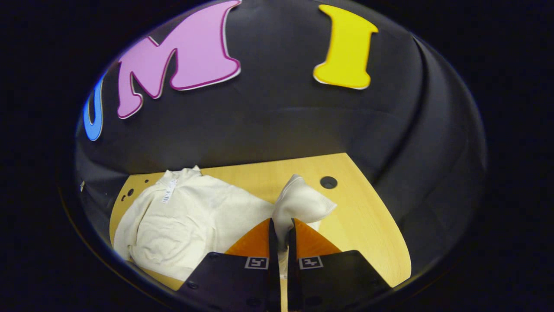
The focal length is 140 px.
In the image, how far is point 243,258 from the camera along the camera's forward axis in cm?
5.9

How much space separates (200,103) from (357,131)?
45.0 cm

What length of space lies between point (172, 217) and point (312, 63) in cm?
57.0

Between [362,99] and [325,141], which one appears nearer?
[362,99]

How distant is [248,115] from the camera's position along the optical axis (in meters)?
0.301

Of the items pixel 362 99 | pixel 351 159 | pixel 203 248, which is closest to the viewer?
pixel 203 248

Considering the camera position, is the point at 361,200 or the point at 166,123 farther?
the point at 361,200

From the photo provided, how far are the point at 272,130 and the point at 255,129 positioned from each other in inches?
1.77

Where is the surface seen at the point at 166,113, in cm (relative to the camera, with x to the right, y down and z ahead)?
(-27.1, -12.6, 23.6)

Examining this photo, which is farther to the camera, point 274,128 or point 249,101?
point 274,128

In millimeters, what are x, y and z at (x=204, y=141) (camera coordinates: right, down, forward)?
(-207, -56, 343)

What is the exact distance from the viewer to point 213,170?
45.8 centimetres

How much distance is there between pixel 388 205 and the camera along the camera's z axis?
1.443ft

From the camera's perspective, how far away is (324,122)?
1.142ft

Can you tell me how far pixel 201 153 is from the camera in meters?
0.383

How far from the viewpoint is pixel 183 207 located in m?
0.314

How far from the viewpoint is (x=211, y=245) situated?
0.227 m

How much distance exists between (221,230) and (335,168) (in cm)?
39.0

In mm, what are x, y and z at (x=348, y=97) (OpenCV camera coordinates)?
(180, -179, 287)

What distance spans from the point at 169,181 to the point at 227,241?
1.141ft

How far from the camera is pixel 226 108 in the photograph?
0.272 meters

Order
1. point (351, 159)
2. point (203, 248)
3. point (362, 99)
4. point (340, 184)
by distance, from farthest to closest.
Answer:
point (351, 159) > point (340, 184) > point (362, 99) > point (203, 248)

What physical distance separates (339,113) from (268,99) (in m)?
0.190
